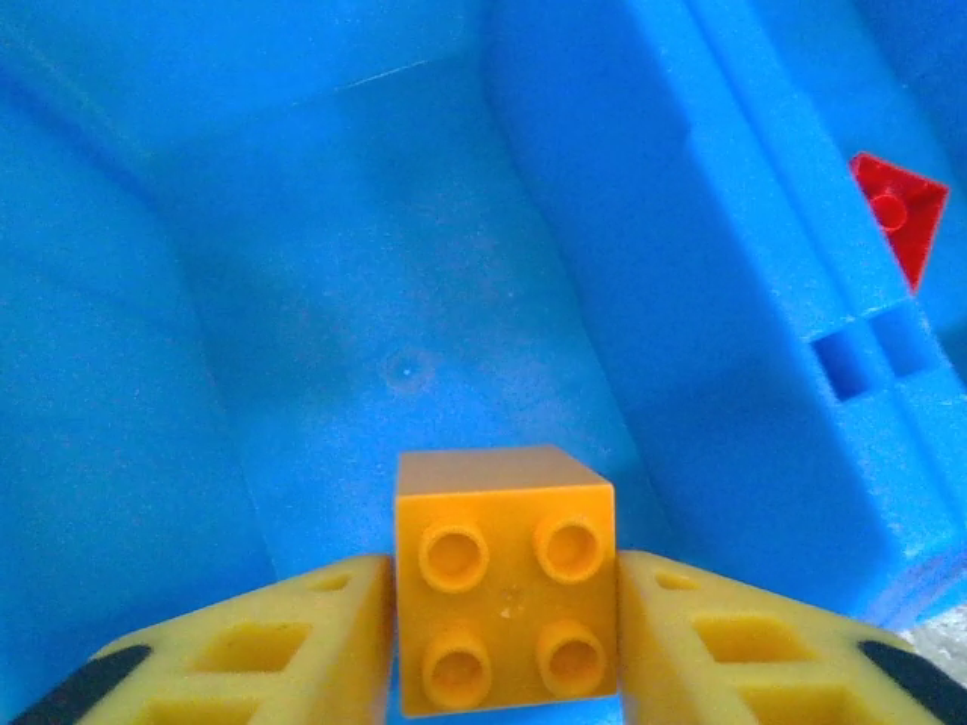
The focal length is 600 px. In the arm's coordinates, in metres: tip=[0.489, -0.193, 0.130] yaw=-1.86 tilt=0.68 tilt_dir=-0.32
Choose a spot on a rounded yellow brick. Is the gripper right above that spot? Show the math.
Rounded yellow brick: pixel (458, 675)
Where the gripper would land: (499, 586)
Gap right in the image ≈ -0.006 m
Gap up in the image ≈ -0.011 m
Image right, in the arm's axes = (cos(yaw), sin(yaw)) = (cos(-1.86), sin(-1.86)) = (-0.285, -0.958)
Image up, in the arm's axes = (-sin(yaw), cos(yaw)) = (0.958, -0.285)
Move = gap right * image right + gap up * image up = -0.006 * (-0.285, -0.958) + (-0.011) * (0.958, -0.285) = (-0.009, 0.009) m
Target = tip + move = (0.489, -0.193) + (-0.009, 0.009) = (0.480, -0.184) m
Length of the move = sqrt((-0.009)^2 + 0.009^2) = 0.013 m
Lined up (within 0.02 m)? 0.013 < 0.02, so yes
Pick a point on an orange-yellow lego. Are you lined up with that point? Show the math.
Orange-yellow lego: pixel (505, 529)
Where the gripper would land: (499, 586)
Gap right in the image ≈ 0.000 m
Gap up in the image ≈ 0.009 m
Image right, in the arm's axes = (cos(yaw), sin(yaw)) = (cos(-1.86), sin(-1.86)) = (-0.285, -0.958)
Image up, in the arm's axes = (-sin(yaw), cos(yaw)) = (0.958, -0.285)
Move = gap right * image right + gap up * image up = 0.000 * (-0.285, -0.958) + 0.009 * (0.958, -0.285) = (0.009, -0.003) m
Target = tip + move = (0.489, -0.193) + (0.009, -0.003) = (0.498, -0.196) m
Length of the move = sqrt(0.009^2 + (-0.003)^2) = 0.009 m
Lined up (within 0.02 m)? 0.009 < 0.02, so yes
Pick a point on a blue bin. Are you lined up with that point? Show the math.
Blue bin: pixel (318, 240)
Where the gripper would land: (499, 586)
Gap right in the image ≈ -0.061 m
Gap up in the image ≈ 0.105 m
Image right, in the arm's axes = (cos(yaw), sin(yaw)) = (cos(-1.86), sin(-1.86)) = (-0.285, -0.958)
Image up, in the arm's axes = (-sin(yaw), cos(yaw)) = (0.958, -0.285)
Move = gap right * image right + gap up * image up = -0.061 * (-0.285, -0.958) + 0.105 * (0.958, -0.285) = (0.118, 0.029) m
Target = tip + move = (0.489, -0.193) + (0.118, 0.029) = (0.607, -0.164) m
Length of the move = sqrt(0.118^2 + 0.029^2) = 0.122 m
Lined up (within 0.02 m)? 0.122 >= 0.02, so no
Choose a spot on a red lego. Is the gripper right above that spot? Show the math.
Red lego: pixel (908, 203)
Where the gripper would land: (499, 586)
Gap right in the image ≈ 0.139 m
Gap up in the image ≈ 0.110 m
Image right, in the arm's axes = (cos(yaw), sin(yaw)) = (cos(-1.86), sin(-1.86)) = (-0.285, -0.958)
Image up, in the arm's axes = (-sin(yaw), cos(yaw)) = (0.958, -0.285)
Move = gap right * image right + gap up * image up = 0.139 * (-0.285, -0.958) + 0.110 * (0.958, -0.285) = (0.066, -0.165) m
Target = tip + move = (0.489, -0.193) + (0.066, -0.165) = (0.555, -0.358) m
Length of the move = sqrt(0.066^2 + (-0.165)^2) = 0.178 m
Lined up (within 0.02 m)? 0.178 >= 0.02, so no
